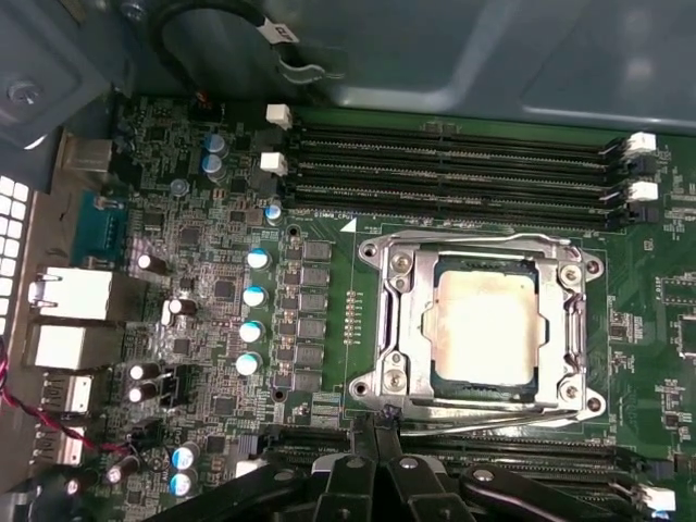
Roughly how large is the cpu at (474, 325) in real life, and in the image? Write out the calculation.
Physical size ~ 4.7 cm
Edge pixels: (422, 321), (539, 332)
Size in pixels = sqrt((539 - 422)**2 + (332 - 321)**2) = 118 px
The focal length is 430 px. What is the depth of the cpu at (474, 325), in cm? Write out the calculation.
Distance from the camera = focal length * physical size / size in pixels = 430 * 4.7 / 118 = 17.1 cm
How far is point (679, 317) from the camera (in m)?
0.180
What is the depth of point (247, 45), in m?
0.154
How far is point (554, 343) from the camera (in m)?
0.170
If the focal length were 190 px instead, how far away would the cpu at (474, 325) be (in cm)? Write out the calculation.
Distance from the camera = focal length * physical size / size in pixels = 190 * 4.7 / 118 = 7.6 cm
